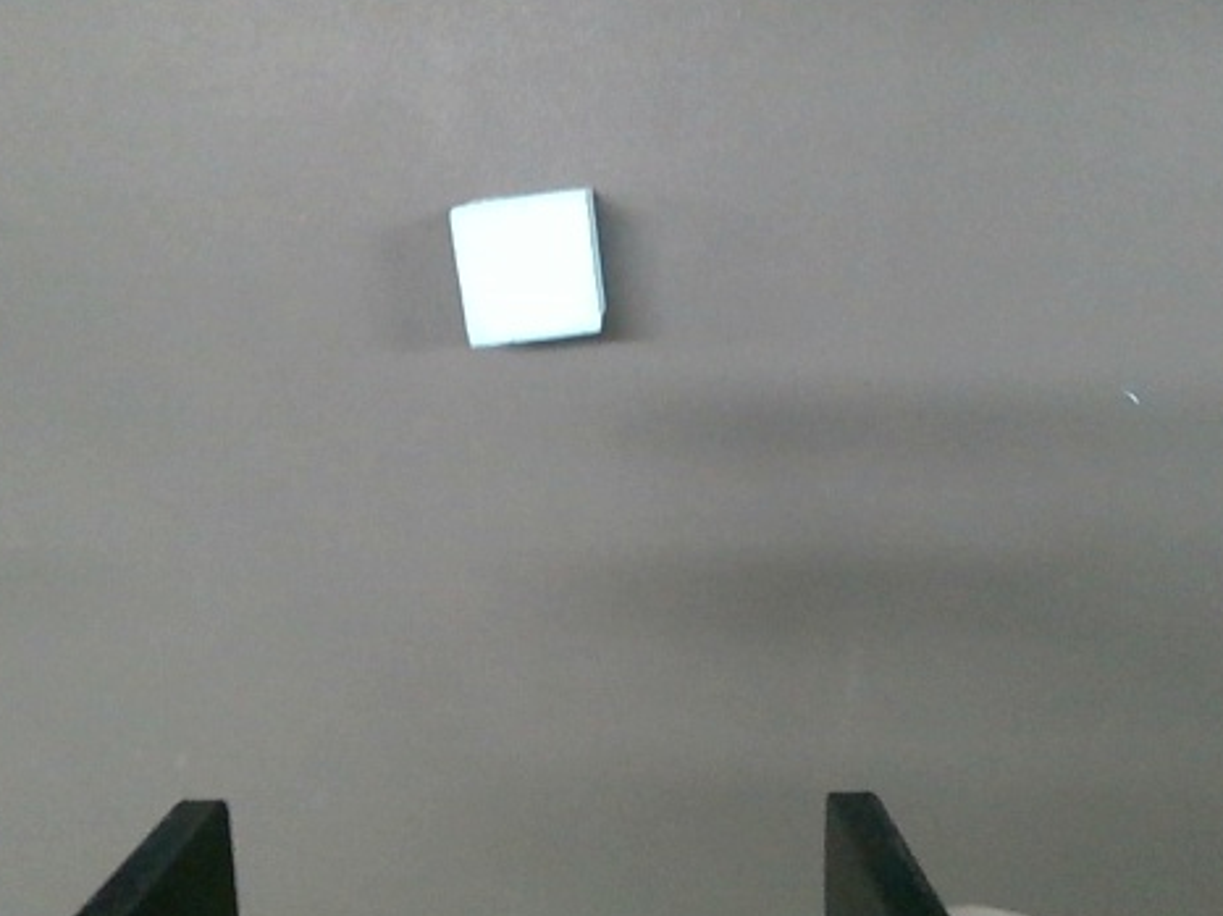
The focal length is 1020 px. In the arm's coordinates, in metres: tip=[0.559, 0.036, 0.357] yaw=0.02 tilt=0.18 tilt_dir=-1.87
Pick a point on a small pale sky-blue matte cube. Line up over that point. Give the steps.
Small pale sky-blue matte cube: pixel (528, 263)
Spot straight below the gripper: (619, 415)
Error right in the image ≈ -0.039 m
Error up in the image ≈ 0.078 m
Image right, in the arm's axes = (cos(yaw), sin(yaw)) = (cos(0.02), sin(0.02)) = (1.000, 0.020)
Image up, in the arm's axes = (-sin(yaw), cos(yaw)) = (-0.020, 1.000)
Move = error right × image right + error up × image up = -0.039 × (1.000, 0.020) + 0.078 × (-0.020, 1.000) = (-0.041, 0.077) m
Target = tip + move = (0.559, 0.036) + (-0.041, 0.077) = (0.518, 0.113) m
Length of the move = √((-0.041)² + 0.077²) = 0.087 m
Already lined up (within 0.02 m)? 0.087 ≥ 0.02, so no
